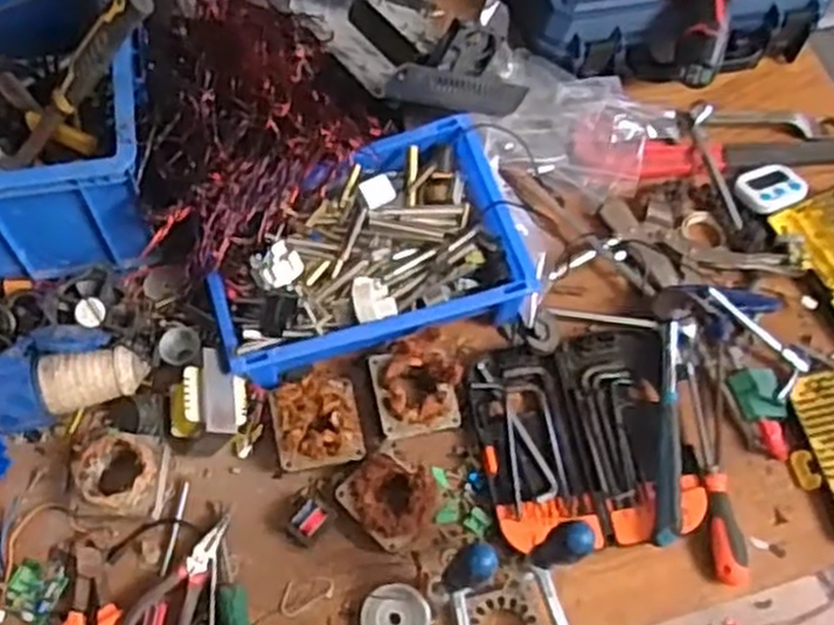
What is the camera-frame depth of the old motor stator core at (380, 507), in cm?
81.9
